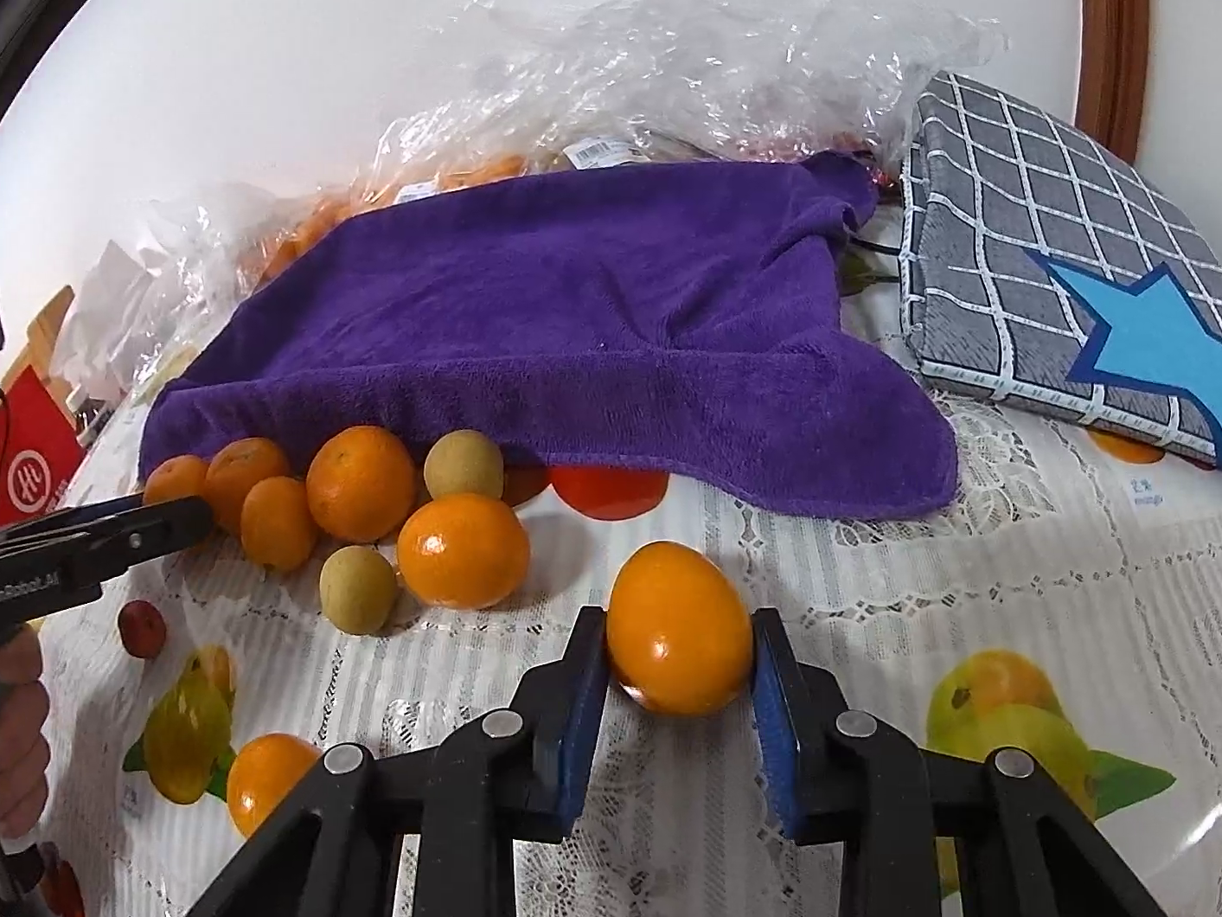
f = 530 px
**Question:** is the fruit near 675,618 thinner than 60 mm across
**Answer:** yes

**Question:** How far from the camera would you say the orange near 463,548 is?
**Answer:** 126 mm

**Question:** How far is the purple towel from where the picture was taken?
**Answer:** 217 mm

